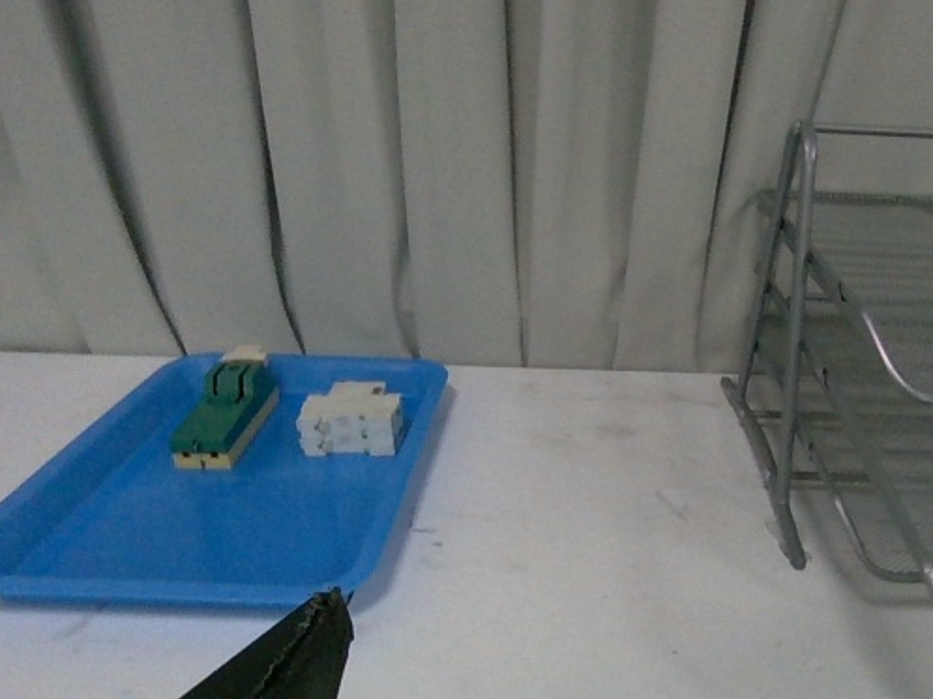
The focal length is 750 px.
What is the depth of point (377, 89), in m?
0.618
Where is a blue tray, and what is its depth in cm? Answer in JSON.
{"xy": [109, 525], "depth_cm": 54.5}
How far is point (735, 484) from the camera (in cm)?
60.6
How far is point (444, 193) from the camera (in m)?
0.663
